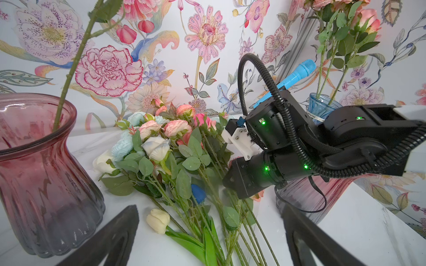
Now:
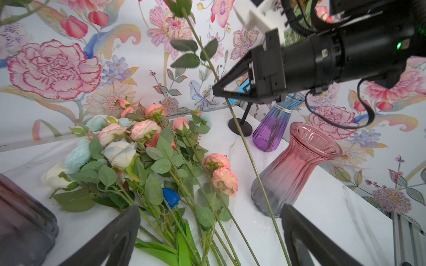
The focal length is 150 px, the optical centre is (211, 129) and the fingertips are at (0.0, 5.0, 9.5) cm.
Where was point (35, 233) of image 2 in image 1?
[90, 207]
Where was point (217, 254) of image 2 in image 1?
[241, 256]
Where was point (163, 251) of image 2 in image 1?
[191, 242]
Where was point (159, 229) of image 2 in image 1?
[187, 222]
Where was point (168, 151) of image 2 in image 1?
[198, 150]
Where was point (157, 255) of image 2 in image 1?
[185, 246]
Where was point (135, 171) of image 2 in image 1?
[168, 166]
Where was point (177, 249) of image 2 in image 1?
[204, 243]
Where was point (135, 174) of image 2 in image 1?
[168, 168]
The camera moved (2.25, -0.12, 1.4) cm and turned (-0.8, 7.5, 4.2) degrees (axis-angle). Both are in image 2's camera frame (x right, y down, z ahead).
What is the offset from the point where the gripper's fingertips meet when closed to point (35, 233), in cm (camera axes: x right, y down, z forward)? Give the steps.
Match in image 1: (90, 207)
Lens distortion: small
Corrected for the turn = (90, 207) rotated by (0.8, -7.5, -4.2) degrees = (62, 224)
Disparity in x = 62 - 35 = 27 px
Pixels from centre = 62 - 211 = -149 px
Depth = (focal length * move right - pixels from centre * move ahead) / disparity = (150 * 2.25 - (-149) * 1.4) / 27 = (337.5 - (-208.6)) / 27 = 546.1 / 27 = 20.2 cm
Right of the camera ≈ -23.8 cm
Down from the camera ≈ 13.2 cm
Offset = (right, down, depth) - fingertips = (-23.8, 13.2, 20.2) - (0.0, 5.0, 9.5) = (-23.8, 8.2, 10.7) cm
Would the fingertips close on that exact spot? no
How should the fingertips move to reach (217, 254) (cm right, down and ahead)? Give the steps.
Match in image 1: (241, 256)
Lens distortion: small, but non-square pixels can throw off triangulation
Estimated depth ≈ 28.1 cm
Right of the camera ≈ 1.3 cm
Down from the camera ≈ 22.1 cm
Offset = (right, down, depth) - fingertips = (1.3, 22.1, 28.1) - (0.0, 5.0, 9.5) = (1.3, 17.1, 18.6) cm
Would the fingertips close on that exact spot? no
